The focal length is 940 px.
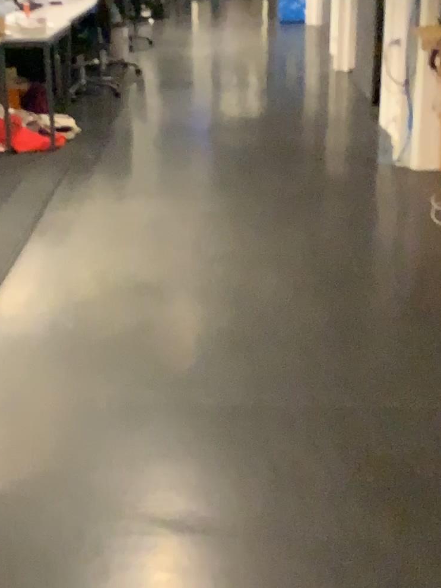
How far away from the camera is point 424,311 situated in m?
3.58

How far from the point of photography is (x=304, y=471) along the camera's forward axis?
103 inches

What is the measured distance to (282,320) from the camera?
351 centimetres

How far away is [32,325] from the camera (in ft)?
11.4

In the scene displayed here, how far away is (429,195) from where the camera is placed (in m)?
4.91

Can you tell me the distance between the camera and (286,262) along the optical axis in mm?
4033

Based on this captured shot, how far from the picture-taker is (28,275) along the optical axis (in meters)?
3.91

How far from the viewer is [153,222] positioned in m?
4.50

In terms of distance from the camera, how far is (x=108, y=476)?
103 inches

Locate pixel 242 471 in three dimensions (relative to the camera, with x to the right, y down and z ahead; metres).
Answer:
(0.06, 0.48, 2.62)

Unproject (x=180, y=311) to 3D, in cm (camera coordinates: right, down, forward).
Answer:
(-15, 7, 359)
